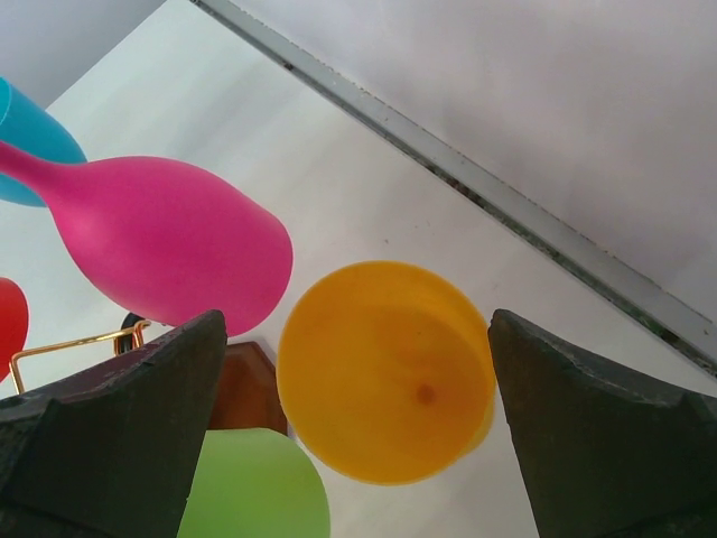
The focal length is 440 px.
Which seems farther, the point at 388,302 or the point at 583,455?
the point at 388,302

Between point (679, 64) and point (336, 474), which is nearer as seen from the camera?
point (679, 64)

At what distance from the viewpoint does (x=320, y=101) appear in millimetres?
451

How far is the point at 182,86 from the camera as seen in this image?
20.66 inches

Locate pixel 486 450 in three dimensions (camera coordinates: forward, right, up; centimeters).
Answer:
(29.2, 8.4, -12.1)

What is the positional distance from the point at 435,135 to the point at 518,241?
0.131 metres

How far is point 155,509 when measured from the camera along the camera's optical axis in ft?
0.319

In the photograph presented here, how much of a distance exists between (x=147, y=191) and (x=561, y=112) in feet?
0.727

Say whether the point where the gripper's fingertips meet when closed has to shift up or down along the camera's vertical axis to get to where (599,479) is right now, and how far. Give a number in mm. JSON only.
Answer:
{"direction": "down", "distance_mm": 23}

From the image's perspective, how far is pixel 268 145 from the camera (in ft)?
1.473

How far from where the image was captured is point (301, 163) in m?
0.428

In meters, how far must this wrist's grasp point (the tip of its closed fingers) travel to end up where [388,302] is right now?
0.038

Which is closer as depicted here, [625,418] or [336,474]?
[625,418]

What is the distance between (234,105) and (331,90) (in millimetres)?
112

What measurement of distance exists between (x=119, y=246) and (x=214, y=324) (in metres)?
0.065

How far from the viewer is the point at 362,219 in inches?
15.14

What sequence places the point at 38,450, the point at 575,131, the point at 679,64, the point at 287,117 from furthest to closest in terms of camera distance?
1. the point at 287,117
2. the point at 575,131
3. the point at 679,64
4. the point at 38,450

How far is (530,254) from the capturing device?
33.2cm

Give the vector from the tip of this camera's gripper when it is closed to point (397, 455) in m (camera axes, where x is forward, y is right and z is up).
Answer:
(0.008, 0.015, -0.051)

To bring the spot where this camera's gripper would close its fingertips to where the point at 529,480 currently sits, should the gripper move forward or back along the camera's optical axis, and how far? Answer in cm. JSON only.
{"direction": "back", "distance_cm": 3.3}

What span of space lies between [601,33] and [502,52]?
0.219ft

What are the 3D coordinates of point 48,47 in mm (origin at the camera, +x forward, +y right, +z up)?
(600, -434, 306)

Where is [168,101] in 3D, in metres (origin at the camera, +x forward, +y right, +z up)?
(0.522, -0.233, 0.201)

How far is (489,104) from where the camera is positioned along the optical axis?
300 millimetres

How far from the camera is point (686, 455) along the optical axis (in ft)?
0.200

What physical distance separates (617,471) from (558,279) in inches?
10.37

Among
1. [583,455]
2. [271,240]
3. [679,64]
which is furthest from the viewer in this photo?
[271,240]
